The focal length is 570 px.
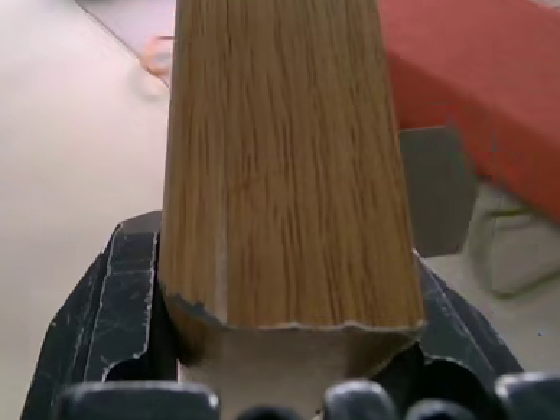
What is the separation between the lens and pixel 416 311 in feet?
0.212

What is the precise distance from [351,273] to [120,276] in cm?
3.1

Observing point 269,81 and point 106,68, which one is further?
point 106,68

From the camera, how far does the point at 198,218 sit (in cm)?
6.7

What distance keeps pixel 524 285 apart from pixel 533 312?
0.055ft

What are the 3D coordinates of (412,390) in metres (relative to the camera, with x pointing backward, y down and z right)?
(-0.070, 0.021, 0.016)

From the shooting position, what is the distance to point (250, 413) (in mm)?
61

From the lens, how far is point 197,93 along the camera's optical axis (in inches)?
2.93

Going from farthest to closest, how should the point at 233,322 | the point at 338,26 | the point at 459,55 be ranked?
the point at 459,55 > the point at 338,26 > the point at 233,322

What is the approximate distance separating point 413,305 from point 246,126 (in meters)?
0.029

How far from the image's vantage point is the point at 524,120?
354mm

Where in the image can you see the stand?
(433, 185)

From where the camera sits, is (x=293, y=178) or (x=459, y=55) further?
(x=459, y=55)

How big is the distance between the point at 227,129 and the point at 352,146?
16mm

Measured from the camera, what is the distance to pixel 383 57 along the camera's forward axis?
0.268 feet

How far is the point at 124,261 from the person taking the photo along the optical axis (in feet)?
0.259

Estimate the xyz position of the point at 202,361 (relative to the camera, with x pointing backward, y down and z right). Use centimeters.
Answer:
(-7.1, 1.9, -1.0)

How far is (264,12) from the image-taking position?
0.271 feet
